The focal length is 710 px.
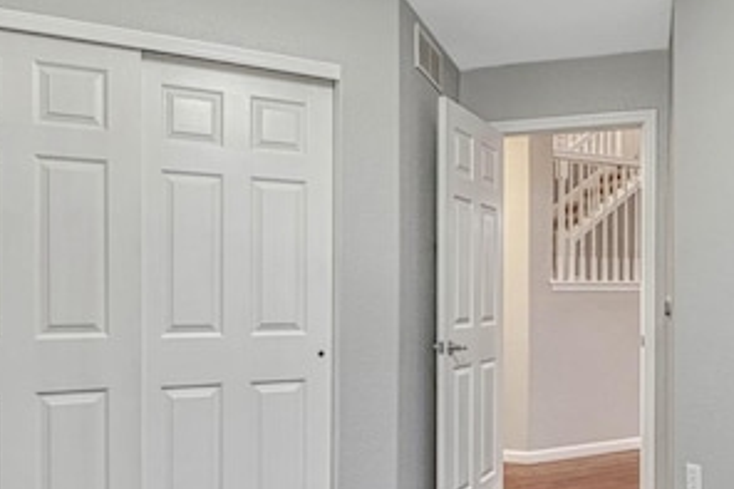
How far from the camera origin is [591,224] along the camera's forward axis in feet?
17.4

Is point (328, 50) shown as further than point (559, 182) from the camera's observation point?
No

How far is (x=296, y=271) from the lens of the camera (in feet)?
9.00

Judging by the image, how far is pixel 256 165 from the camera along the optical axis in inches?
107

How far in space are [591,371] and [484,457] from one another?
2001 millimetres

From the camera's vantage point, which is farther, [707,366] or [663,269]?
[663,269]

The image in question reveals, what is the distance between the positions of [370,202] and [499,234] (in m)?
1.04

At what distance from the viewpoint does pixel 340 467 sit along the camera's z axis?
8.82 feet

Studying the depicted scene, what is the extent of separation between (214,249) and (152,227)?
22 cm

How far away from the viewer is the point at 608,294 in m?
5.29

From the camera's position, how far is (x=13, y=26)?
7.76ft

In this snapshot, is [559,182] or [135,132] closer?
[135,132]

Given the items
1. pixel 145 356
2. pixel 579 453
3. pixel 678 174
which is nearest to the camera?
pixel 145 356

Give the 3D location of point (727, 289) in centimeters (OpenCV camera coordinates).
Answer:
(137, 17, 263)

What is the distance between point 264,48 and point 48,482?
1676 millimetres

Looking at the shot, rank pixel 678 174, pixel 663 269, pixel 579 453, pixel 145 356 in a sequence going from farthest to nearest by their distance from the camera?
1. pixel 579 453
2. pixel 663 269
3. pixel 678 174
4. pixel 145 356

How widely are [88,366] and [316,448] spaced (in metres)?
0.89

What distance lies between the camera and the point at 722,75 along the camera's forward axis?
9.02 feet

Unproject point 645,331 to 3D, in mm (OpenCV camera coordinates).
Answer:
(1401, 441, 3480)

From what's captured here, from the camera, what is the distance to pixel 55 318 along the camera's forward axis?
2.34m

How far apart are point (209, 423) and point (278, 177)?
947 millimetres

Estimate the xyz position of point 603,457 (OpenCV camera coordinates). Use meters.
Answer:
(1.72, 1.54, 4.91)

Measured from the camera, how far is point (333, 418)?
8.93ft
